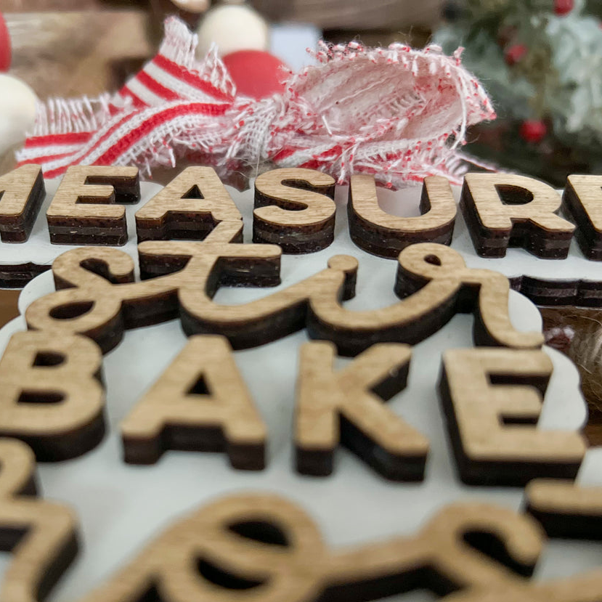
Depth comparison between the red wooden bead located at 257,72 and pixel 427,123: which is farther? The red wooden bead located at 257,72
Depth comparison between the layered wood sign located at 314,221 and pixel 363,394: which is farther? The layered wood sign located at 314,221
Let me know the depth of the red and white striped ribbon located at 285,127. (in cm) 16 cm
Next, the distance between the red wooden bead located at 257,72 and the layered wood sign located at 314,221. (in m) 0.05 m
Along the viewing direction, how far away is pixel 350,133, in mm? 157 mm
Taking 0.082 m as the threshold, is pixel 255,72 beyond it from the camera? Yes
